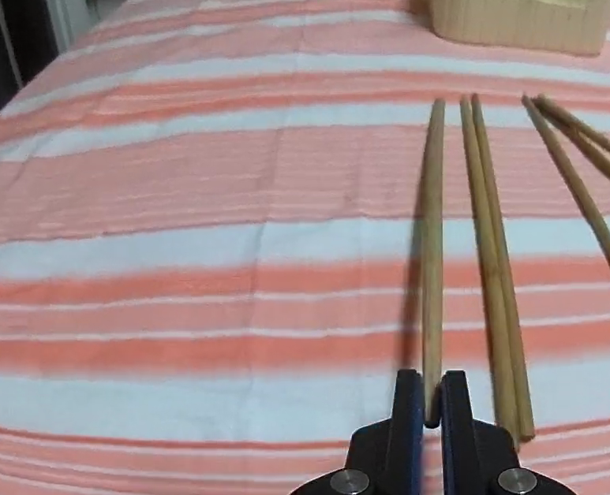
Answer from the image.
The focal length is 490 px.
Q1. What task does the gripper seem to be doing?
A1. It seems to be picking up or placing one of the thin wooden sticks.

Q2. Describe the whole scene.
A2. A black two-fingered gripper is at a thin wooden stick above a striped cloth in orange, pink and white. More wooden sticks lie on the cloth to the right. Part of a pale wooden container is visible at the top right.

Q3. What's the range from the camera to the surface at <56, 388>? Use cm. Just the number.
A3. 16.7

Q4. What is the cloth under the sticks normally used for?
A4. Covering a table

